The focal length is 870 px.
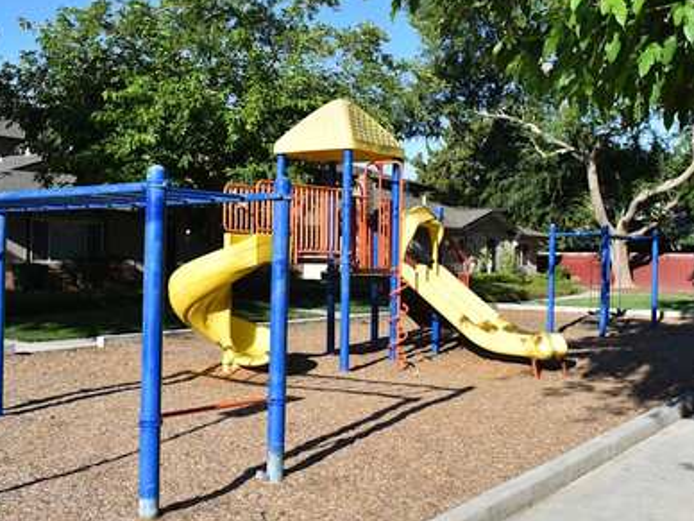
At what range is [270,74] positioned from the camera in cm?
2119

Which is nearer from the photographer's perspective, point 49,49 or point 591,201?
point 49,49

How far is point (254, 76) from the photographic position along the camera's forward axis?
2063 cm

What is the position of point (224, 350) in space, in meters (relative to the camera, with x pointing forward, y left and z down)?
(11.51, 1.63, 1.19)

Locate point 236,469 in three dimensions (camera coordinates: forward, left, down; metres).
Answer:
(6.62, 0.84, 1.60)

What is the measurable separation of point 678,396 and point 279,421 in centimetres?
612

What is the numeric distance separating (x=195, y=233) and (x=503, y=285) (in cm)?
1400

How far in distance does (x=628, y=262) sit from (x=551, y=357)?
3557cm

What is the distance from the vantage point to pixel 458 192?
51.9m

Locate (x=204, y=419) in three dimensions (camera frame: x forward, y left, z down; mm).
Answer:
(8614, 1413, 1581)

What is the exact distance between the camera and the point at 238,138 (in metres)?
19.8

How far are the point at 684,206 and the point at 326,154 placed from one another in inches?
1409

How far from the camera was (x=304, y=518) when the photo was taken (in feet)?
17.9

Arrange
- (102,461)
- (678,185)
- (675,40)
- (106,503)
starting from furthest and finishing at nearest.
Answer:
(678,185) → (102,461) → (106,503) → (675,40)

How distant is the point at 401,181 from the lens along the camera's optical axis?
1307 centimetres

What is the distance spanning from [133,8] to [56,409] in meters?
14.4

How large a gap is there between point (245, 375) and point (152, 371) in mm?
6292

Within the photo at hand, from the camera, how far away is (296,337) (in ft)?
54.4

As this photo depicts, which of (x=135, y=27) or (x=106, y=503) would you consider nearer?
(x=106, y=503)

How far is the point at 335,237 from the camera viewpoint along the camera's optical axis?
1281cm

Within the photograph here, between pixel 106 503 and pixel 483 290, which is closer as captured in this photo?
pixel 106 503

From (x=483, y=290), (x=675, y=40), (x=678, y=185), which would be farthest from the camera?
(x=678, y=185)

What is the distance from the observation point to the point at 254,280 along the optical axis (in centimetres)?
2921
